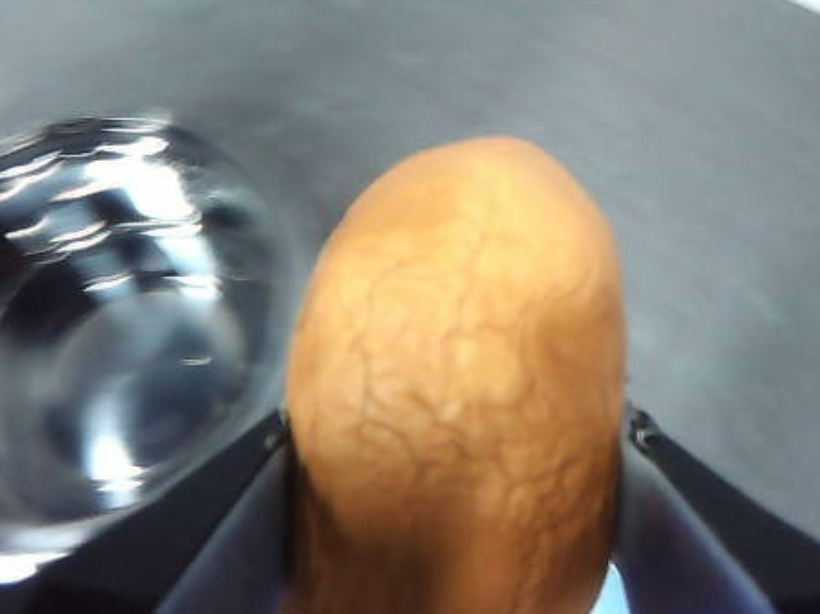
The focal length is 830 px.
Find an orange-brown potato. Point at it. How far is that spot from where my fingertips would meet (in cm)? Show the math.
Where the fingertips would meet: pixel (454, 427), depth ≈ 13.4 cm
Orange-brown potato: pixel (454, 397), depth ≈ 10.3 cm
Forward = object depth − fingertip depth = 10.3 − 13.4 = -3.1 cm
Right of the fingertips ≈ 0.0 cm
Down from the fingertips ≈ -1.0 cm
Straight-line distance = √(forward² + right² + down²) = √((-3.1)² + 0.0² + (-1.0)²) = 3.3 cm
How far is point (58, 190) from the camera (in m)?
0.465
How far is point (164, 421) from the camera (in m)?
0.505
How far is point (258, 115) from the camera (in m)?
0.626
